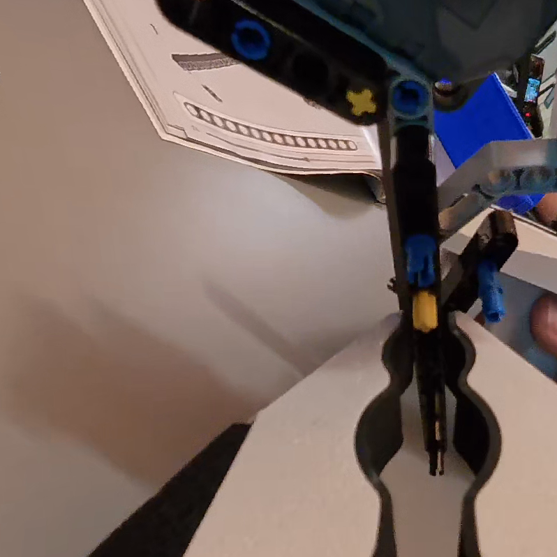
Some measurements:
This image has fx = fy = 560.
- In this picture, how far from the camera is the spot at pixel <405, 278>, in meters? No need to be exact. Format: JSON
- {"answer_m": 0.12}
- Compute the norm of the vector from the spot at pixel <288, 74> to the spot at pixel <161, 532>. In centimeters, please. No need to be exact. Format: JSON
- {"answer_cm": 7}
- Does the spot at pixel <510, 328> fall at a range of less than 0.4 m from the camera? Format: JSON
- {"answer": true}
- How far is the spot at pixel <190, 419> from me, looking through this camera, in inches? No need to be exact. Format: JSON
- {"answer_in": 6}
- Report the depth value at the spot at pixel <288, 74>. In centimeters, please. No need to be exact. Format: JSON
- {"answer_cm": 9}
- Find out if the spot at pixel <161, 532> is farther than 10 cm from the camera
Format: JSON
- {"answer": false}
